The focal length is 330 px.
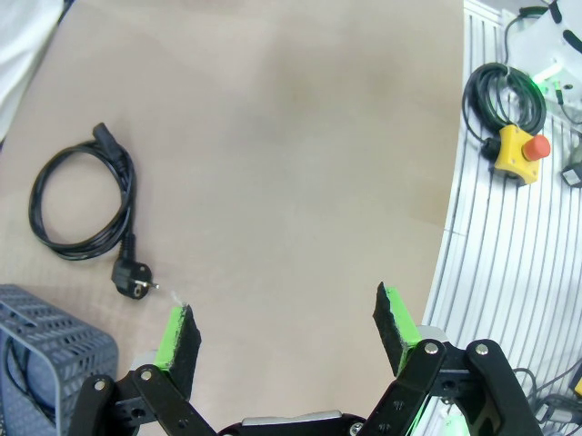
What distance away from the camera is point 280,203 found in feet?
1.09

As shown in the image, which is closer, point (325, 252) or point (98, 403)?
point (98, 403)

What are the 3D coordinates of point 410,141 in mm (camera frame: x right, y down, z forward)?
(131, -89, 339)

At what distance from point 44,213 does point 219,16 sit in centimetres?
33.2

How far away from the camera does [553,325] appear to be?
457 millimetres

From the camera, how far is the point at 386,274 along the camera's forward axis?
0.33m

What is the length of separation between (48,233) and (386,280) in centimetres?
39.7

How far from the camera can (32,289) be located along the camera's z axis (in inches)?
12.59

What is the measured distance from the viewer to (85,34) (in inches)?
13.98

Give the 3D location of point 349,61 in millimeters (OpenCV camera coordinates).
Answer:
(67, -188, 348)

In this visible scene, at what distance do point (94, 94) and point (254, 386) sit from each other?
1.301ft

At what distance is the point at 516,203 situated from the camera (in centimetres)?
48.1

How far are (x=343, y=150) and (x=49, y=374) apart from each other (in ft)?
1.49

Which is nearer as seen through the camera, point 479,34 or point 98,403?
point 98,403

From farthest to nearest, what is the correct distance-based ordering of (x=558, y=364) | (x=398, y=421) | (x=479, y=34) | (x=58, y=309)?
(x=479, y=34), (x=558, y=364), (x=58, y=309), (x=398, y=421)

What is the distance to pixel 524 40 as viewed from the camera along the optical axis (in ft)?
1.55

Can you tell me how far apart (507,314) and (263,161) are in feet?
1.54

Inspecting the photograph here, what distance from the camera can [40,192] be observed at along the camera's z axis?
327 mm

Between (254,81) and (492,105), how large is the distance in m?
0.41

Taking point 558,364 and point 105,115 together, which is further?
point 558,364

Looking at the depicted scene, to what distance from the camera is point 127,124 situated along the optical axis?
340mm

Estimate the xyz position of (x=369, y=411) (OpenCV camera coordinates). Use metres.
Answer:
(0.084, 0.204, 0.310)

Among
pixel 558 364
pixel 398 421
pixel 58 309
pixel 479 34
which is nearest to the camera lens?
pixel 398 421
